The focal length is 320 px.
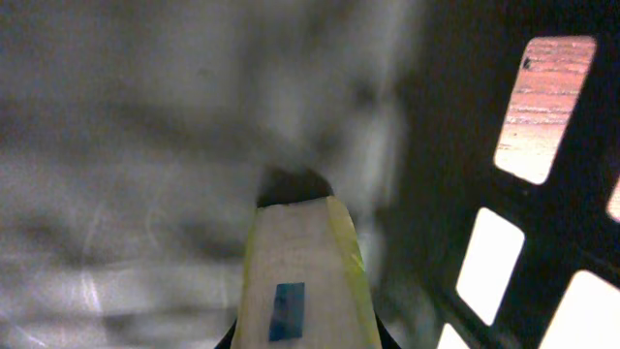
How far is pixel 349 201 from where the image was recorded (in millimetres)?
120

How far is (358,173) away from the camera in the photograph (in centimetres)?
11.5
